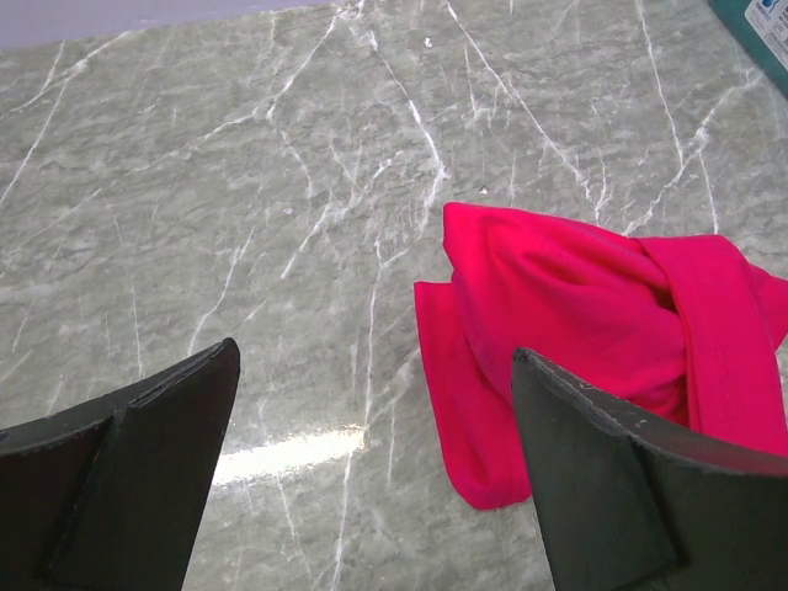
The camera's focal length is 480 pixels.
In the direction the gripper is pointing, how far off is the red cloth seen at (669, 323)? Roughly is fine. Measured along the approach axis, the fingertips are short of the red cloth by 4 inches.
How far do I need to slide sideways to line up with the red cloth? Roughly is fine. The arm's lateral step to align the jaws with the red cloth is 7 inches right.
